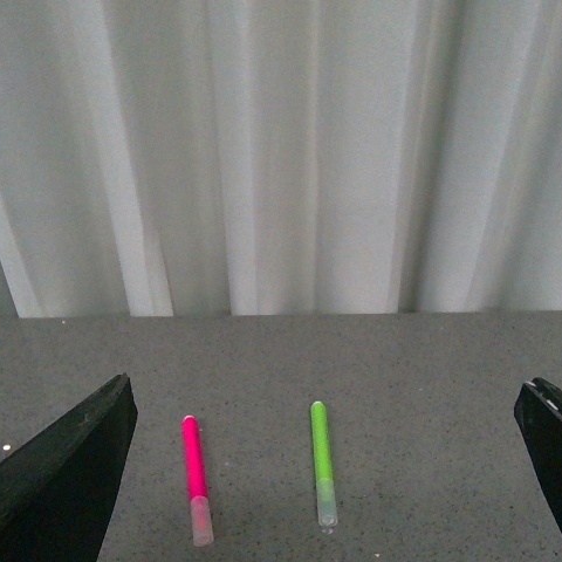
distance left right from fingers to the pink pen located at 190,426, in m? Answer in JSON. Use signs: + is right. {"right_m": -0.097}
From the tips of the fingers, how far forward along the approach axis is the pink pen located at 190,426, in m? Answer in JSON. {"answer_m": 0.249}
